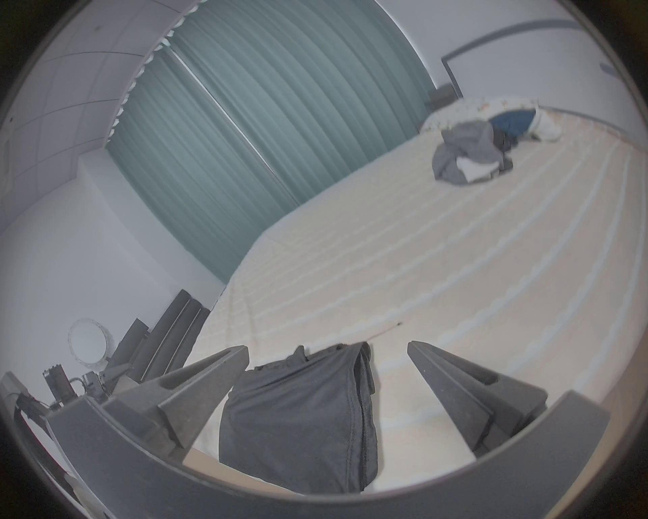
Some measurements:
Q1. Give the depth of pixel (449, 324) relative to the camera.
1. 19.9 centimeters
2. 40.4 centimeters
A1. 1

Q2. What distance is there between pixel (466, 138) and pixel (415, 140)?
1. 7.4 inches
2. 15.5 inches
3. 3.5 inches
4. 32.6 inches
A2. 4

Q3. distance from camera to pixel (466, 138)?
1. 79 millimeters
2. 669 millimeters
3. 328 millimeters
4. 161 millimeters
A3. 3

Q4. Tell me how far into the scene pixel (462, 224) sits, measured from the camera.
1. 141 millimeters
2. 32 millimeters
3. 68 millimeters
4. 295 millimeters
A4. 4

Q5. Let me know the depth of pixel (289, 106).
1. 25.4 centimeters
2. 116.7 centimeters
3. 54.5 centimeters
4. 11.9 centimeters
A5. 2

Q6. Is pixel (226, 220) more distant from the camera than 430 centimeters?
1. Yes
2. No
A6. 2

